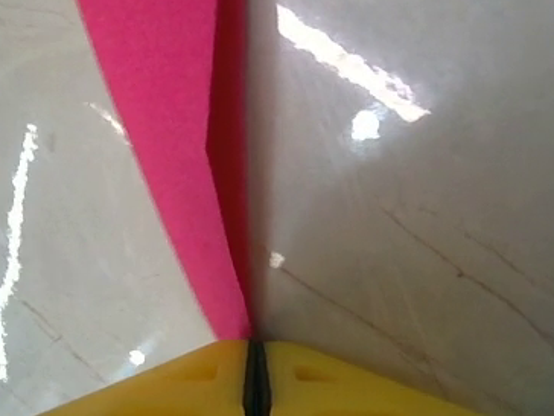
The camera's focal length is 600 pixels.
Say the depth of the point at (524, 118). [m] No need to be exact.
0.06 m
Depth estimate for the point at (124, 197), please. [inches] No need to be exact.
4 in
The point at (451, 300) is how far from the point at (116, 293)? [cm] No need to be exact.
7 cm
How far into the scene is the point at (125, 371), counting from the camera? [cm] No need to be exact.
12 cm
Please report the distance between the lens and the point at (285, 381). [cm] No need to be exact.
8 cm
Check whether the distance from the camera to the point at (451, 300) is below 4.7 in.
yep
